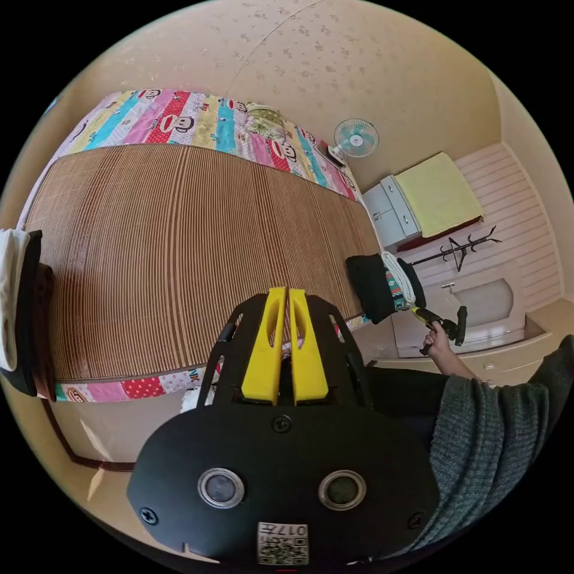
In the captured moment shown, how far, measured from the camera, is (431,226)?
5.447 ft

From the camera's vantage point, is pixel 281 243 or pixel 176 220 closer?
pixel 176 220

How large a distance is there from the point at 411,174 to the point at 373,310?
2.34m

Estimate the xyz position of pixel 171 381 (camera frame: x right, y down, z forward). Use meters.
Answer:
(-0.331, 0.249, 0.363)

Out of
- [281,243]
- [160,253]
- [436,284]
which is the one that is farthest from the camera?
[436,284]

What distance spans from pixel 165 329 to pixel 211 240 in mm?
314

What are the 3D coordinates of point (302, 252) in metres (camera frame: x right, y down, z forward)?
(0.058, -0.180, 0.740)

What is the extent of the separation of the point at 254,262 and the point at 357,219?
3.170ft

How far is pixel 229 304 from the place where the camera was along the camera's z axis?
505mm

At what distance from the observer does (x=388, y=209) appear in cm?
196.7

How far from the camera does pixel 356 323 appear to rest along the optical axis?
851mm

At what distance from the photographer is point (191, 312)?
0.43 meters

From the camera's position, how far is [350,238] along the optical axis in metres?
1.01

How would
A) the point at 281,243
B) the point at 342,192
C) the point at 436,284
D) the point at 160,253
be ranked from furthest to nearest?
the point at 436,284, the point at 342,192, the point at 281,243, the point at 160,253

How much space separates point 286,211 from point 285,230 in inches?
4.53

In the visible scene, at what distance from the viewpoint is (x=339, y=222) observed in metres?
0.99

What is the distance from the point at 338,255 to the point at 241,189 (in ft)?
1.93

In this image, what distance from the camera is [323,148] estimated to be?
124.5 cm

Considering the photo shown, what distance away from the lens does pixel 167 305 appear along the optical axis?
0.40 m

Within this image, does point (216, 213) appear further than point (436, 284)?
No

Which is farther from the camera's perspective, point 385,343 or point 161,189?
point 385,343

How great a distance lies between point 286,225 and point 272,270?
240 mm

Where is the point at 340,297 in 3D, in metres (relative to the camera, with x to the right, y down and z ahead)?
(0.256, 0.027, 0.818)
